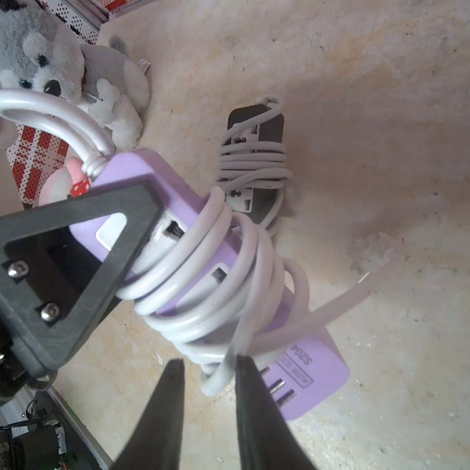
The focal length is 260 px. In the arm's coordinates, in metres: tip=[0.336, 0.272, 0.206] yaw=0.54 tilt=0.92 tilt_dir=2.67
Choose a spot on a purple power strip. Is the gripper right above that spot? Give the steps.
Purple power strip: at (312, 378)
Spot straight below the gripper: (267, 360)
Error right in the picture ≈ 0.019 m
Error up in the picture ≈ -0.008 m
Picture right, in the arm's axes = (cos(yaw), sin(yaw)) = (cos(0.54), sin(0.54)) = (0.858, 0.514)
Picture up, in the arm's axes = (-sin(yaw), cos(yaw)) = (-0.514, 0.858)
Move = error right * picture right + error up * picture up = 0.019 * (0.858, 0.514) + (-0.008) * (-0.514, 0.858) = (0.020, 0.003) m
Target = tip + move = (0.336, 0.272) + (0.020, 0.003) = (0.356, 0.275) m
Distance to move = sqrt(0.020^2 + 0.003^2) = 0.02022 m
Lined up (within 0.02 m)? 0.02022 >= 0.02, so no
